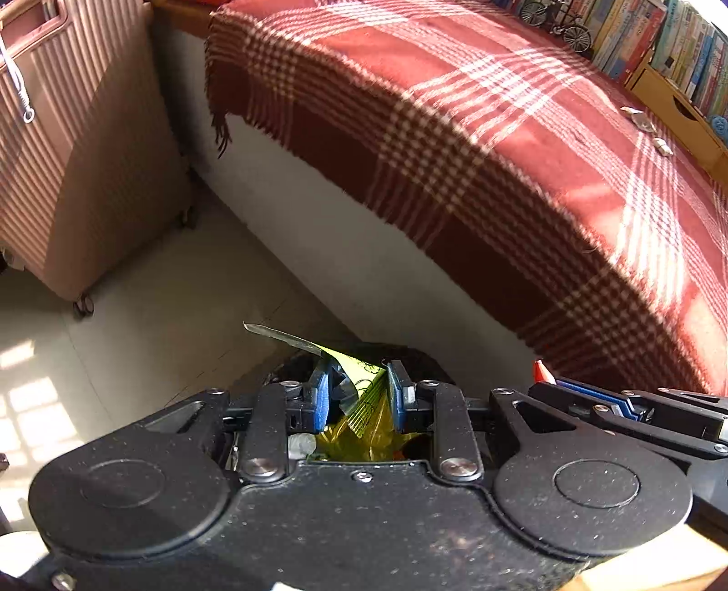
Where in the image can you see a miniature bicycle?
(554, 20)

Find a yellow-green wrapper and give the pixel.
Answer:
[359, 387]

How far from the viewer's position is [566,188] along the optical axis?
222 millimetres

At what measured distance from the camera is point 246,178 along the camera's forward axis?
670mm

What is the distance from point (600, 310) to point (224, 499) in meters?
0.28

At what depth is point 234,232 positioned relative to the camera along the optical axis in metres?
0.93

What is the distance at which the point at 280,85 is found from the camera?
1.012 ft

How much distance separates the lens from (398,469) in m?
0.06

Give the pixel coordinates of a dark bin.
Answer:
(409, 358)

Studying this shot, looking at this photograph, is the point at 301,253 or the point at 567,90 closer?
the point at 567,90

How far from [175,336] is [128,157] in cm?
45.9

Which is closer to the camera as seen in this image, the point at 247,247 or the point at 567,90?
the point at 567,90

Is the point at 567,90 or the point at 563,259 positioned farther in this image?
the point at 567,90

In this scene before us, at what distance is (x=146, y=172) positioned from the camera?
65.0cm

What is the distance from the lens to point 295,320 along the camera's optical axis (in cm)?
85.0

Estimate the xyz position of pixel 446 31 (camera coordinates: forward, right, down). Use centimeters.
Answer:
(32.8, 10.5, -32.1)

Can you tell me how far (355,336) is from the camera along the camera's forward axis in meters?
0.80

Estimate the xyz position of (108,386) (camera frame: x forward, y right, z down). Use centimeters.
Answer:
(68.0, -66.7, 26.1)

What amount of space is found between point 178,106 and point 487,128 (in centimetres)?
72.9

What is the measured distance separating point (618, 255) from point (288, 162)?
47.8 centimetres
